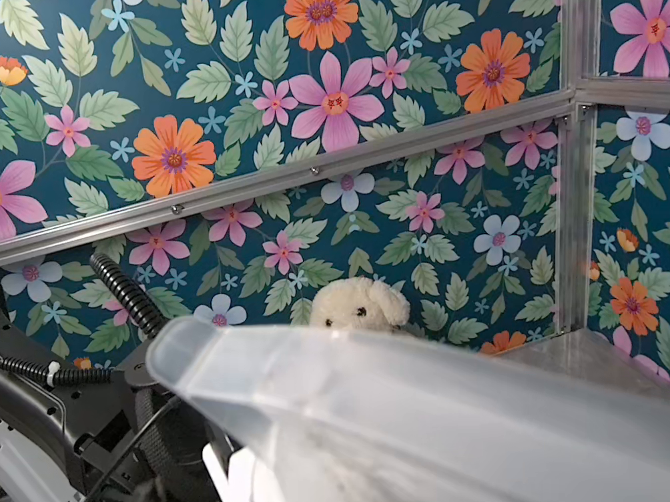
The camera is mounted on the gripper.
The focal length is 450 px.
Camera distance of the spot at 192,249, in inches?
Roughly 26.7 inches.
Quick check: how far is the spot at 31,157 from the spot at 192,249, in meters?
Approximately 0.256 meters.
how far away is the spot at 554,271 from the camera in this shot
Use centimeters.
Depth: 88.5 centimeters.
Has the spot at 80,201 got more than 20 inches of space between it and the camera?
Yes.
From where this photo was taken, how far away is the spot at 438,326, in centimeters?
Depth: 85.4 centimeters.
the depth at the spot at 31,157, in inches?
About 22.1 inches from the camera.
